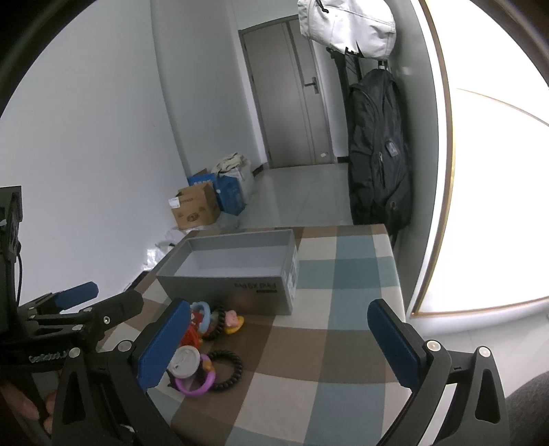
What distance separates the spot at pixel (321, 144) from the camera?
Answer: It's about 2.301 meters away.
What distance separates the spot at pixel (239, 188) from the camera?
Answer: It's about 1.574 meters away.
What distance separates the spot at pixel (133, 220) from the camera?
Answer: It's about 0.989 meters away.
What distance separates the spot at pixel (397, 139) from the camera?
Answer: It's about 0.387 meters away.
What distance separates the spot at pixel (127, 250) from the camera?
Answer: It's about 0.953 meters away.
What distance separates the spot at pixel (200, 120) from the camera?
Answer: It's about 1.482 meters away.
